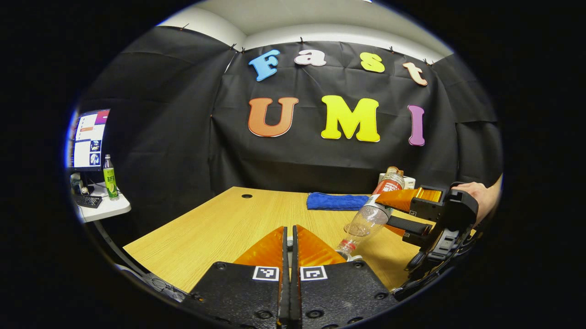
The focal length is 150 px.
<question>Need to know the nearer one: the point at [316, 130] or the white box at [408, 181]. Reply in plain English.</question>
<answer>The white box at [408, 181] is in front.</answer>
<question>Checking: how far is the point at [348, 113] from my camera right now? Roughly is fine. Reply in plain English.</question>
<answer>The point at [348, 113] sits about 741 mm away.</answer>
<question>Please tell me the depth of the blue cloth at [336, 201] as seen from the camera. Roughly is fine. Reply in plain English.</question>
<answer>592 mm, roughly.</answer>
<question>Could you check which is nearer to the camera, the point at [178, 106] or the point at [397, 159]? Reply in plain English.</question>
<answer>Should be the point at [178, 106].</answer>
<question>Please compute the straight-line distance between the blue cloth at [336, 201] and the point at [316, 130]. Roughly is fine. Reply in plain English.</question>
<answer>About 438 mm, straight-line.</answer>
